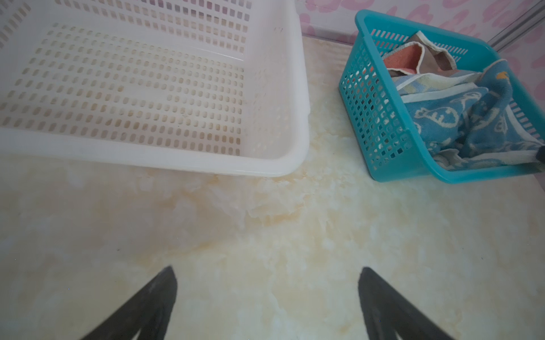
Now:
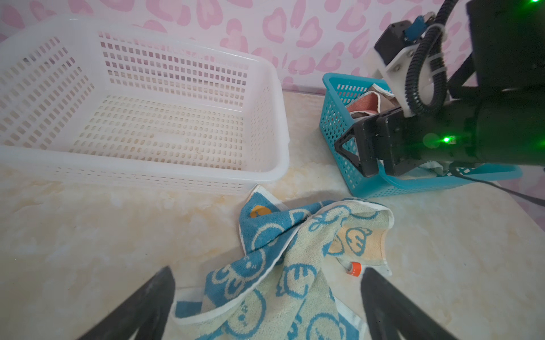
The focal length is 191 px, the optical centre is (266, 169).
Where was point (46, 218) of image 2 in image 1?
out of view
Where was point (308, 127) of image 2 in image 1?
[325, 86]
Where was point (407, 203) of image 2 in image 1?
[430, 187]
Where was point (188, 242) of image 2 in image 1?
[172, 234]
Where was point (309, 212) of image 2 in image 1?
moved
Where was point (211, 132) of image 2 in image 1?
[201, 87]
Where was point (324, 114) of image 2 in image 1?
[349, 70]
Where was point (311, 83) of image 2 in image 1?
[332, 25]
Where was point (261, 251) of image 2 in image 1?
moved
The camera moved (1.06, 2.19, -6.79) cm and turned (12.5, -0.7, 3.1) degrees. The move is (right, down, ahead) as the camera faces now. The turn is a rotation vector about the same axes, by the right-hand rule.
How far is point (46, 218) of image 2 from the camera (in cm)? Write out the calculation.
Match in image 1: out of view, so can't triangulate
Estimated depth ≈ 23.1 cm
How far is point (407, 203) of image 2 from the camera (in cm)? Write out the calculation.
Match in image 1: (430, 187)
Lens distortion: small
With the camera's turn undone = (430, 187) rotated by (-12.5, 0.7, -3.1) degrees = (443, 221)
Parallax in x = 443 - 407 = 36 px
Pixels from centre = 443 - 266 = 177 px
Depth = (focal length * move right - pixels from centre * move ahead) / parallax = (191 * 1.06 - 177 * (-6.79)) / 36 = (202.46 - (-1201.83)) / 36 = 1404.29 / 36 = 39.0 cm
